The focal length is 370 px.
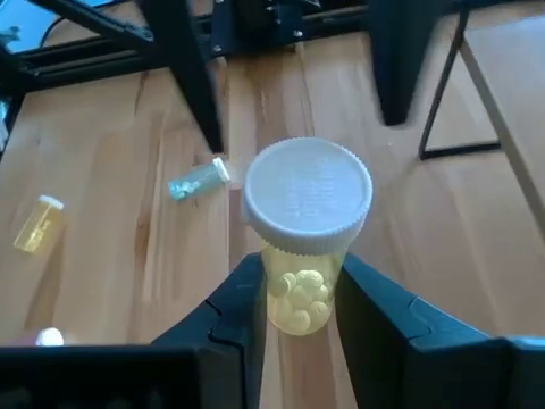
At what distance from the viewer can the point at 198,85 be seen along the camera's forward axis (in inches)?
4.07

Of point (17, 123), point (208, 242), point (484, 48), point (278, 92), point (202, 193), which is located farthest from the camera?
point (17, 123)

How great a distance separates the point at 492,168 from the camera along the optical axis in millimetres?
363

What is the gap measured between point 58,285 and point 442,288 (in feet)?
1.22

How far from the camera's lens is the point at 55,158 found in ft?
1.52

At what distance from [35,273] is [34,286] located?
0.051 ft

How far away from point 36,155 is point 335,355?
43.7 cm

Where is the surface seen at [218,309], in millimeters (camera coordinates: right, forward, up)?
(-10, 70, -20)

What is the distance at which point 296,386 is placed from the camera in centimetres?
29.8

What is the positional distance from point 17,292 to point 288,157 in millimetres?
415

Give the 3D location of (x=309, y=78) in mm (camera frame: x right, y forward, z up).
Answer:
(46, 459, 156)

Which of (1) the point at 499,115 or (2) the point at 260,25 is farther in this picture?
(2) the point at 260,25

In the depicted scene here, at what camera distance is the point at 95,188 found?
429 millimetres

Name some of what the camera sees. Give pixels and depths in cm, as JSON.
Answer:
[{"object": "white cap", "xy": [307, 195], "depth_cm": 7.6}, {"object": "yellow bottle", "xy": [296, 289], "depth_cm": 9.5}]

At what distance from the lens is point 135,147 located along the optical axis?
0.45 m

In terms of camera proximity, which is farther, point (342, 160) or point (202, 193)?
point (202, 193)

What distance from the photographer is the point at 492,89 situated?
0.23 m

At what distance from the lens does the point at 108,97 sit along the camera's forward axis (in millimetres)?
503
